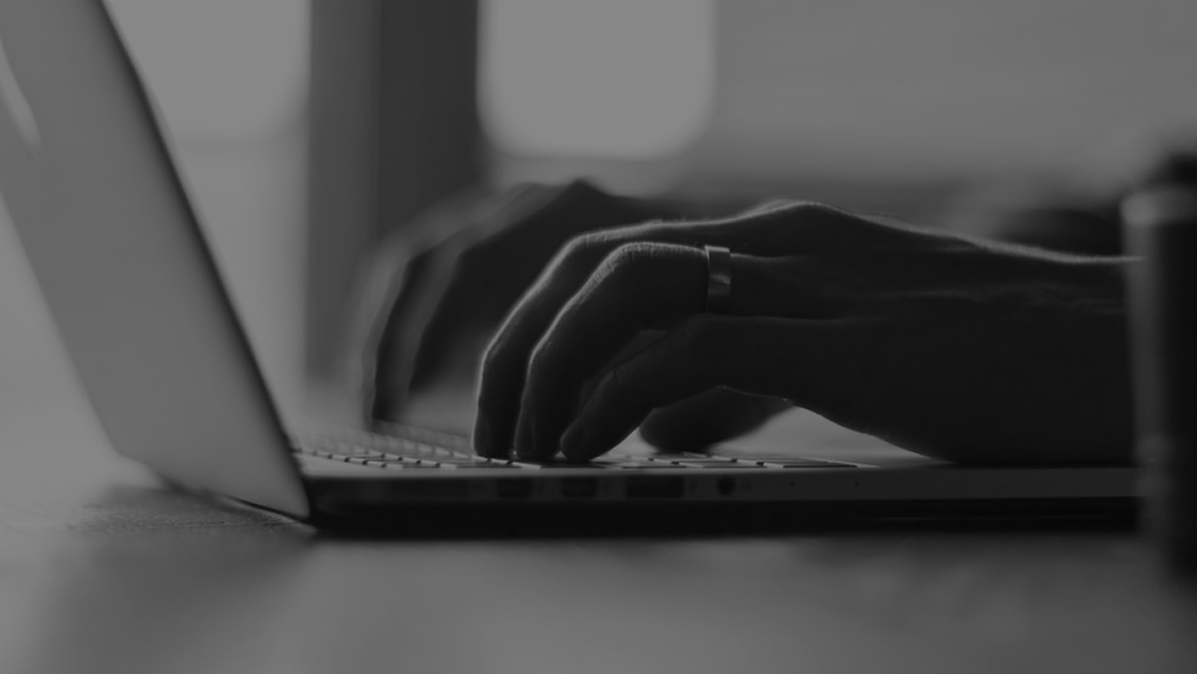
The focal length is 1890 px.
camera range to the laptop keyboard at (458, 454): 49 cm.
